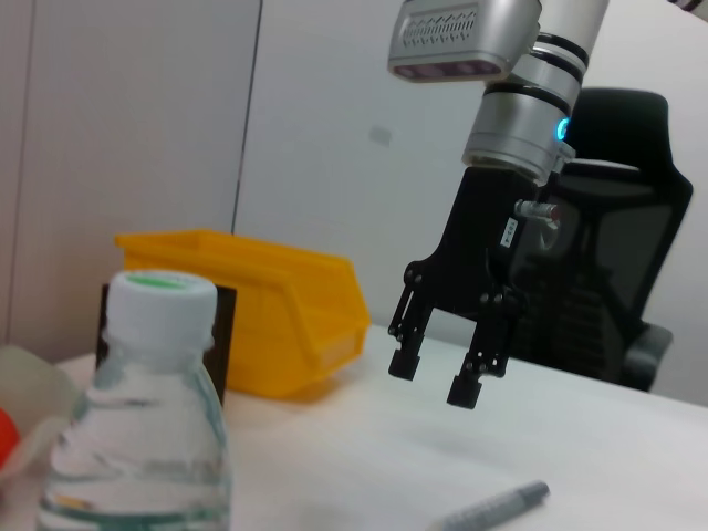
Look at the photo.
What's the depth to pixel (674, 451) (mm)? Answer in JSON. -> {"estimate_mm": 617}
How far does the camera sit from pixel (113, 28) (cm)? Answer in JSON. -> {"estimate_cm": 66.5}
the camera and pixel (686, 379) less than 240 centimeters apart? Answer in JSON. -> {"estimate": true}
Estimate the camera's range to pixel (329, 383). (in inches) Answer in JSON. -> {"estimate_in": 26.1}
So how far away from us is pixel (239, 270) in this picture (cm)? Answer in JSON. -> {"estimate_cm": 57.5}
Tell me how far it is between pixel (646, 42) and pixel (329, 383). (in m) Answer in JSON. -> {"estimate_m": 1.435}
